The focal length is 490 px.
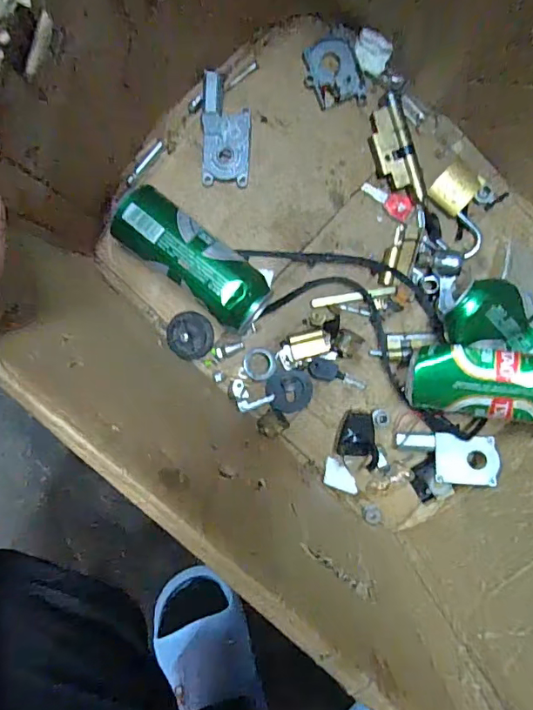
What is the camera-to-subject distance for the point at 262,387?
0.548 metres

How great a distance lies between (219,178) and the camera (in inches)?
20.15

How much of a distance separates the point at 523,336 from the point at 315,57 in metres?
0.357

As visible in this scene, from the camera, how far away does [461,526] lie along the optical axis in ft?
1.606

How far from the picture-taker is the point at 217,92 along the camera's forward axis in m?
0.507

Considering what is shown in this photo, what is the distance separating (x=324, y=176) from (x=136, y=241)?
0.678ft

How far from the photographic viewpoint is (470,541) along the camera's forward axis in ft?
1.499

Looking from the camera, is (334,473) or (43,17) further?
(334,473)

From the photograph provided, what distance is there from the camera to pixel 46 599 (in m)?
0.250

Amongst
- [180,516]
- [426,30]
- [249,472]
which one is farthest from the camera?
[426,30]

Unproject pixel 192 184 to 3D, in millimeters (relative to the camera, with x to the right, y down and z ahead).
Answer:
(-78, -182, 522)

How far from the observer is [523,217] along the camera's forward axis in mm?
530

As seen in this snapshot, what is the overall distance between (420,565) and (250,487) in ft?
0.735

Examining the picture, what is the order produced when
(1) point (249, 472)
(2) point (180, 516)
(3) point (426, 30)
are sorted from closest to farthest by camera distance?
(2) point (180, 516) → (1) point (249, 472) → (3) point (426, 30)

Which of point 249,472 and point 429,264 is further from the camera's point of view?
point 429,264

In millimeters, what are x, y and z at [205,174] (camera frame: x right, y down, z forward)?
(-64, -188, 513)

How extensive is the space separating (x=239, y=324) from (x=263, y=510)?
19.1 centimetres

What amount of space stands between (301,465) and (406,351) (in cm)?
17.0

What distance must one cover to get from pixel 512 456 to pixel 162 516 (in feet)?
1.398

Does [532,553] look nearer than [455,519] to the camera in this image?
Yes

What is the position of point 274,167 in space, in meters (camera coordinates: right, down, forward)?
(0.009, -0.197, 0.517)

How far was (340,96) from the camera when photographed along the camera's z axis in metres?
0.518

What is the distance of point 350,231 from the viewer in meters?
0.542
